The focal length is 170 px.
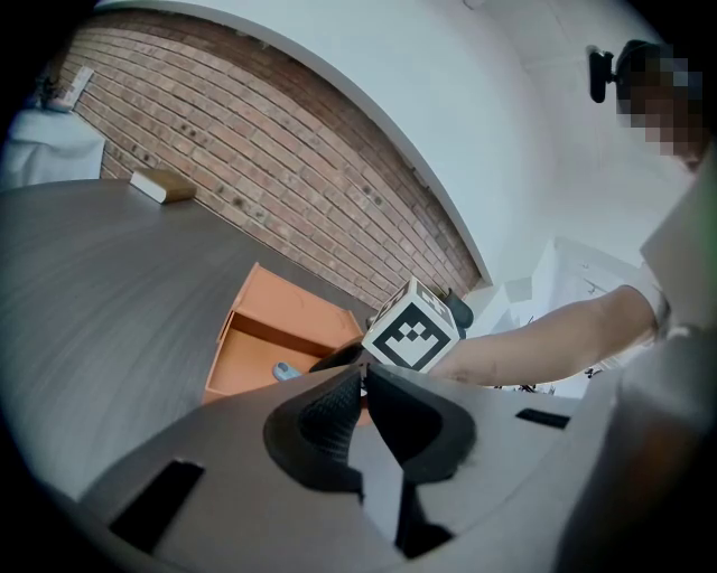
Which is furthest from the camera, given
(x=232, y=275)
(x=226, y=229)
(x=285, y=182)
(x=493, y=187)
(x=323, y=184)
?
(x=493, y=187)

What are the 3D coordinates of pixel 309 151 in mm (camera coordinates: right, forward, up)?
(-193, 537, 509)

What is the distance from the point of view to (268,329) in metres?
0.220

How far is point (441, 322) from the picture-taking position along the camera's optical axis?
134 mm

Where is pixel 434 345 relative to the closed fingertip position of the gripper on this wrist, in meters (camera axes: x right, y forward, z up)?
(0.056, 0.026, 0.000)

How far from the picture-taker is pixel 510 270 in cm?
105.1

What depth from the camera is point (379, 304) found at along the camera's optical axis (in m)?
0.956

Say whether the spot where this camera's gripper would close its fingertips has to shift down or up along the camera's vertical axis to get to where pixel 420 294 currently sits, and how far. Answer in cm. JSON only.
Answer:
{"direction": "up", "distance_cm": 4.4}

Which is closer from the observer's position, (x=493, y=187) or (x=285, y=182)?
(x=285, y=182)

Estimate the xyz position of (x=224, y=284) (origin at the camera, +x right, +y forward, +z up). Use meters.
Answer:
(-0.275, 0.290, -0.001)

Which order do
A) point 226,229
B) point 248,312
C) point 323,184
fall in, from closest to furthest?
1. point 248,312
2. point 226,229
3. point 323,184

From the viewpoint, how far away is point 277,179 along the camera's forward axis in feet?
1.782

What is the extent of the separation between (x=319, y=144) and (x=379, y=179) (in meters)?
0.286

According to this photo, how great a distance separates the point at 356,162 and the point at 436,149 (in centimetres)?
33.4

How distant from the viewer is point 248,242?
0.533 m

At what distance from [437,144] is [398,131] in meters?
0.180

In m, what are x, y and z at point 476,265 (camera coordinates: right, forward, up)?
(0.876, 1.127, 0.139)

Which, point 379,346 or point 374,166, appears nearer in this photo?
point 379,346

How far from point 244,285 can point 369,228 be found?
634mm

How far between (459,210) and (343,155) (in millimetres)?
586

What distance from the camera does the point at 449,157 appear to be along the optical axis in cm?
57.8

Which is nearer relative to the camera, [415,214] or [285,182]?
[285,182]

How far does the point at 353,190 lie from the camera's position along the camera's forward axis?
65.8cm

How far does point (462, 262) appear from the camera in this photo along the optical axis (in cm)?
105.4

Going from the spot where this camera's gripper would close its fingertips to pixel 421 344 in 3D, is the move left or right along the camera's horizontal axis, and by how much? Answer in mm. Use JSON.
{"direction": "right", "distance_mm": 45}

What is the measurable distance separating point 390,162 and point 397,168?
0.134 feet

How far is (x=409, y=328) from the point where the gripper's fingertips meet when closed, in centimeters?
4.6
